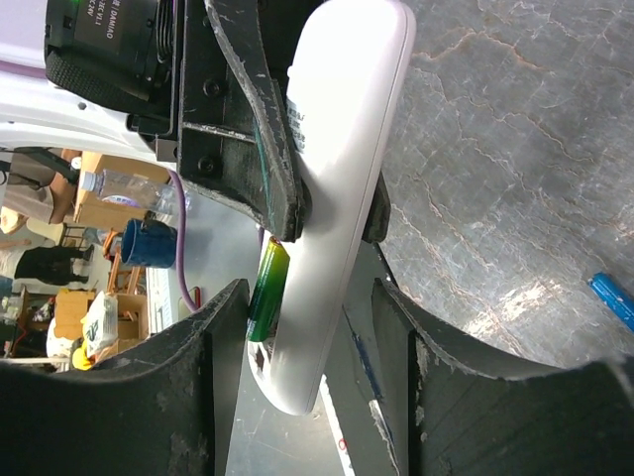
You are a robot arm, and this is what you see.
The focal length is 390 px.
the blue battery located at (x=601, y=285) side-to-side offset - Right by 16 centimeters.
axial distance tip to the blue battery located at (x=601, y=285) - 3 centimeters.
